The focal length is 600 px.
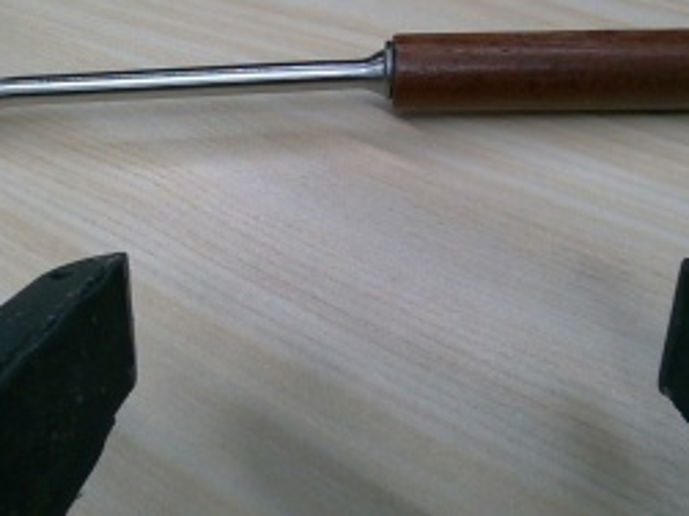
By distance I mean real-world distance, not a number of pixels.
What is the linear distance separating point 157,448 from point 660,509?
9.0cm

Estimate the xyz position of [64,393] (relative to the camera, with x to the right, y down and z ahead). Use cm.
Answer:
(-3.3, 1.6, 7.0)

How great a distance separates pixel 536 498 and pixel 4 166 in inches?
5.63

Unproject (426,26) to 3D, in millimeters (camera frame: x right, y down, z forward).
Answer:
(23, -65, 165)

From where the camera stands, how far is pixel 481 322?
0.122 metres

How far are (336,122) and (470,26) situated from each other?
0.051 m

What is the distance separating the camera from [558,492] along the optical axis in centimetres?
10.6

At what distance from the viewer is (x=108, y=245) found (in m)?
0.136

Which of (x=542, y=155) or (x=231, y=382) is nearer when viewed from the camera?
(x=231, y=382)

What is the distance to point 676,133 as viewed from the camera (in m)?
0.141

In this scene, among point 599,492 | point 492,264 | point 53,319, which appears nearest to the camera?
point 53,319

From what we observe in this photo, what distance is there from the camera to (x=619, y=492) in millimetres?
106

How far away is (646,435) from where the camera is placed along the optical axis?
4.32 inches

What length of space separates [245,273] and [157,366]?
26 millimetres

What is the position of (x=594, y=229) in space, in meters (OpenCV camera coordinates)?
(0.054, -0.006, 0.131)

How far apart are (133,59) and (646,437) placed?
154 mm

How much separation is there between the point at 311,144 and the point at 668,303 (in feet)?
0.283

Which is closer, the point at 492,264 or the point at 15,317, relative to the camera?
the point at 15,317

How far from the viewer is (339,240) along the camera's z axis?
0.436 feet

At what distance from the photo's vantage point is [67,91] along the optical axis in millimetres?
148

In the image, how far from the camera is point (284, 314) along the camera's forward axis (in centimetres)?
12.6

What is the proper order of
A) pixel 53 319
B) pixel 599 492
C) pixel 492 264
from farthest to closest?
pixel 492 264, pixel 599 492, pixel 53 319

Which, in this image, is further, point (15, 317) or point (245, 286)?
point (245, 286)
